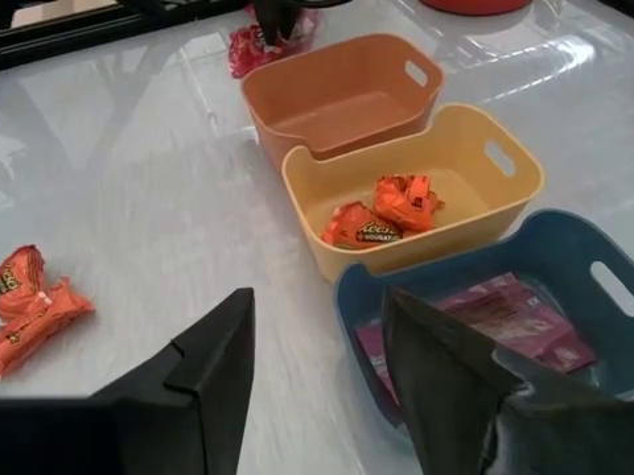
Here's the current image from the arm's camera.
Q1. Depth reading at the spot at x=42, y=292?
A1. In this image, the depth of the spot at x=42, y=292 is roughly 0.276 m.

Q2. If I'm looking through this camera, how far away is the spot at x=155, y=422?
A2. Measured from the camera, the spot at x=155, y=422 is 0.041 m away.

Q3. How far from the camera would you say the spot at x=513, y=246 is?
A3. The spot at x=513, y=246 has a depth from the camera of 0.276 m.

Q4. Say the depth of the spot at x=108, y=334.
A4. The distance from the camera to the spot at x=108, y=334 is 0.284 m.

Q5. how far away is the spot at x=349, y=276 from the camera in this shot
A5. In this image, the depth of the spot at x=349, y=276 is roughly 0.240 m.

